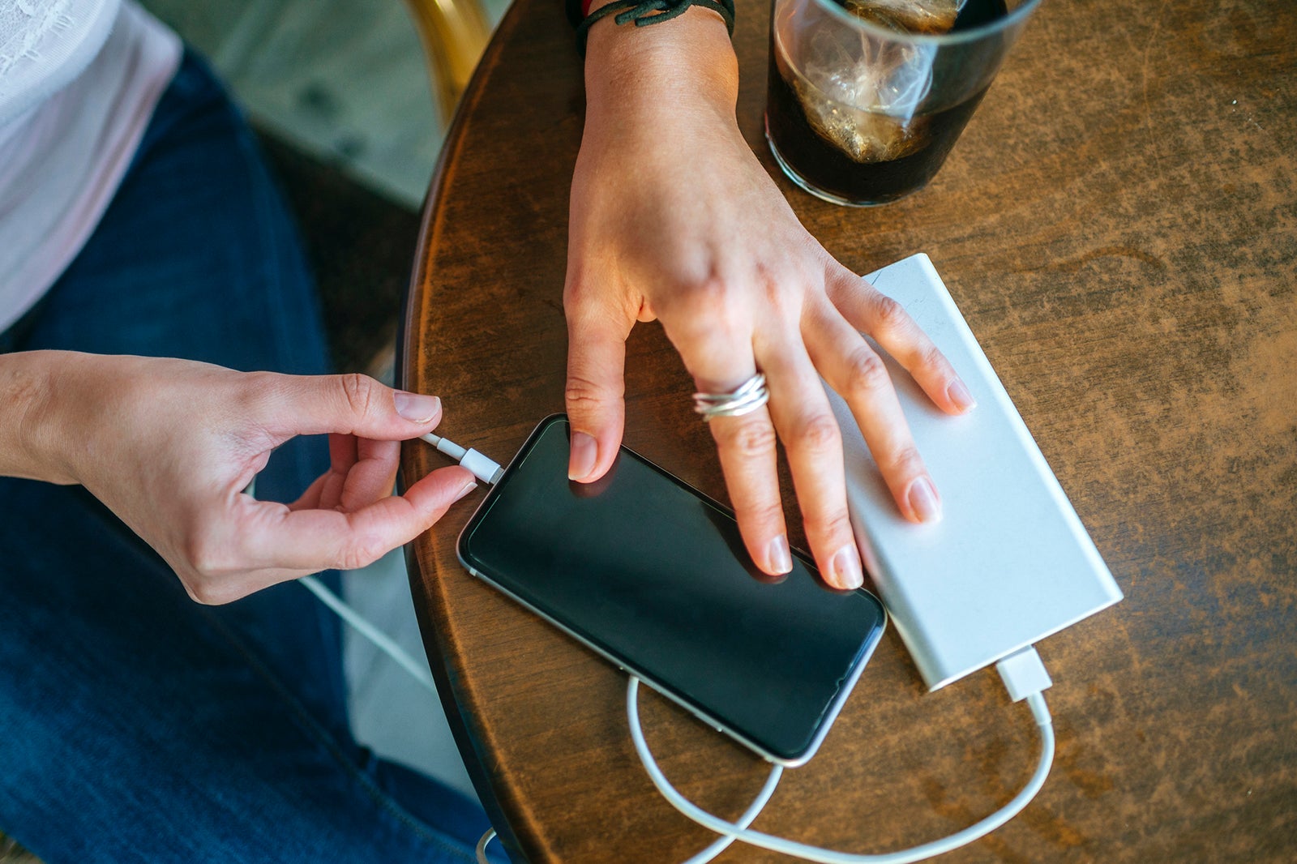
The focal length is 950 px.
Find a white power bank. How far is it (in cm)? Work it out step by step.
Pixel: (985, 507)
Edges: (907, 258), (1004, 656)
Apparent size = √((1004 - 907)² + (656 - 258)²) = 410 px
Actual size ≈ 13.4 cm
Distance = focal length × actual size / apparent size = 950 × 13.4 / 410 = 31.0 cm
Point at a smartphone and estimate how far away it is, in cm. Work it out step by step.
Pixel: (672, 593)
Edges: (493, 488), (847, 695)
Apparent size = √((847 - 493)² + (695 - 488)²) = 410 px
Actual size ≈ 13.9 cm
Distance = focal length × actual size / apparent size = 950 × 13.9 / 410 = 32.2 cm
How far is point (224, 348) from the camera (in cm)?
46.2
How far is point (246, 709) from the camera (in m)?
0.402
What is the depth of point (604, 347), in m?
0.341
